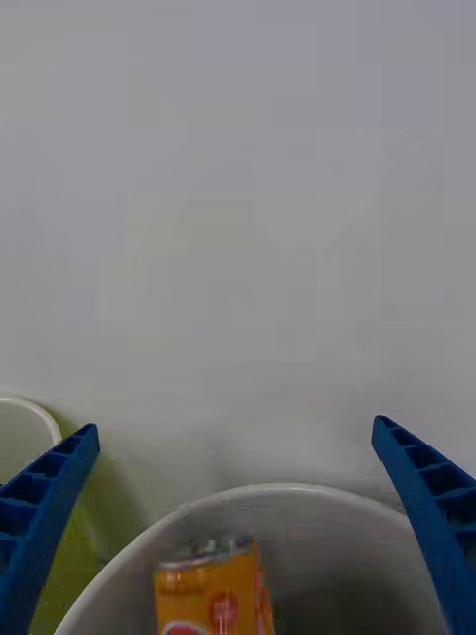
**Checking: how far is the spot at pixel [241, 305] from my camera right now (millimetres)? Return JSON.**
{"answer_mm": 174}

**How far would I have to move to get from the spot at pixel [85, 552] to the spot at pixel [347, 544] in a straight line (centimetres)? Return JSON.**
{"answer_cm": 20.6}

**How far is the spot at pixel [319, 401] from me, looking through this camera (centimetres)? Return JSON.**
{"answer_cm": 18.2}

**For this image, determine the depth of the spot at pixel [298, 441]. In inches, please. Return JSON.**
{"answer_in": 7.9}

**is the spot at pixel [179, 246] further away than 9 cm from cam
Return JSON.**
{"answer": true}

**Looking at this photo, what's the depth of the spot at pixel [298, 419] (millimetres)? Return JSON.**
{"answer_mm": 192}

